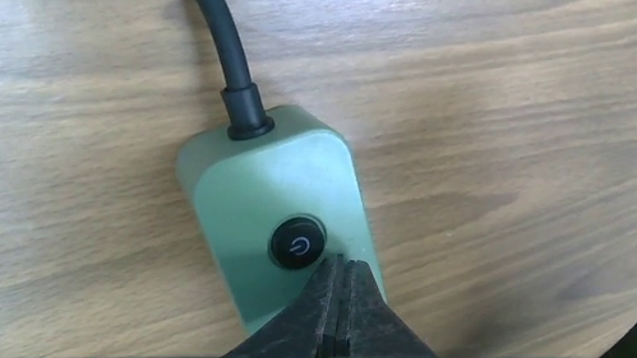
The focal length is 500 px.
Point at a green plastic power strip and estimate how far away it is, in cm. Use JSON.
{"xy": [244, 186], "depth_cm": 12.7}
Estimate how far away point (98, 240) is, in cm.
14.7
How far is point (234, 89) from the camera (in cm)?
12.9
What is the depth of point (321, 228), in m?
0.14
